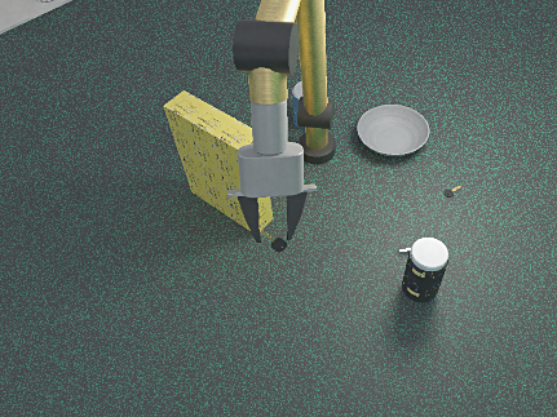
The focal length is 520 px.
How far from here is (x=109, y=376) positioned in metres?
0.974

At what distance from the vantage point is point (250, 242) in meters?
1.129

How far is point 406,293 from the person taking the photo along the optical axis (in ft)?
3.324

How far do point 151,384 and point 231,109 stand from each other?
2.407ft

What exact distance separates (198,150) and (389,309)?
1.601 feet

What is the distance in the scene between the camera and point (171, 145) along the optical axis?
1.324 metres

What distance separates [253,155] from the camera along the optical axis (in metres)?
0.746

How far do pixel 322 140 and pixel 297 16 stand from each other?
1.144 feet

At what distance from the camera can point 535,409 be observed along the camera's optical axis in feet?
2.892

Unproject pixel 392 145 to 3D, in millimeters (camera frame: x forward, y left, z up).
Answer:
(1262, -276, 154)

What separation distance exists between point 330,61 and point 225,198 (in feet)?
1.961

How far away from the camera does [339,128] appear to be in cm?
131.5

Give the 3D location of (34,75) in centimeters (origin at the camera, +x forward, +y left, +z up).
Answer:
(153.9, 71.7, 39.2)

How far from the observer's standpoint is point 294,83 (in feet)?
4.698

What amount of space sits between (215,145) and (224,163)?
0.044 meters

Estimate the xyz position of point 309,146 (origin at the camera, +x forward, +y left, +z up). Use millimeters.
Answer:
(1231, -73, 147)

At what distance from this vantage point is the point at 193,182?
1.178 meters
